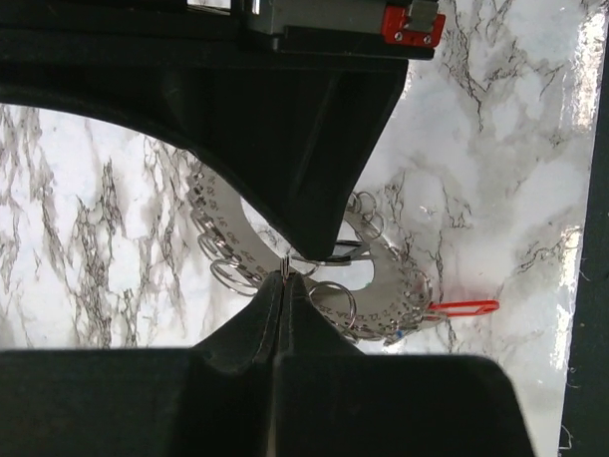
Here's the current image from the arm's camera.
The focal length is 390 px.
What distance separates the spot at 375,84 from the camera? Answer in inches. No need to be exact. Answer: approx. 5 inches
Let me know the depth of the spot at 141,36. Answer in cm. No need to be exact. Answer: approx. 7 centimeters
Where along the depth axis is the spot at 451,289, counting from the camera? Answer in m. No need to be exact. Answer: approx. 0.26 meters
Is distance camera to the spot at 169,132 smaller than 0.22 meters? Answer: yes
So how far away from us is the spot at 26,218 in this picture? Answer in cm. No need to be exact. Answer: approx. 42 centimeters
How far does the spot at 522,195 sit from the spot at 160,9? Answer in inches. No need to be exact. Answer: approx. 9 inches
